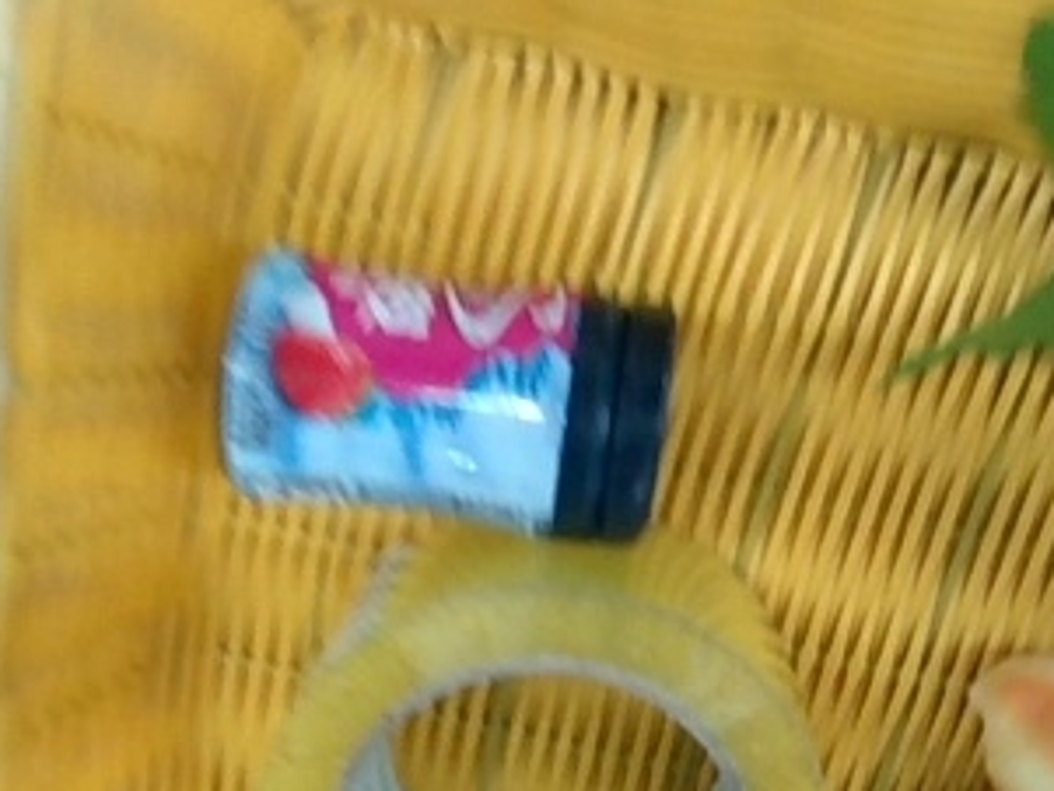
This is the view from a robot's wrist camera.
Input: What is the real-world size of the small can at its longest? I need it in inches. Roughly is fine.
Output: 3 inches
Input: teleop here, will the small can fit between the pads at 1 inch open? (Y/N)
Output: N
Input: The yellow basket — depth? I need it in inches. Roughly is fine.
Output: 10 inches
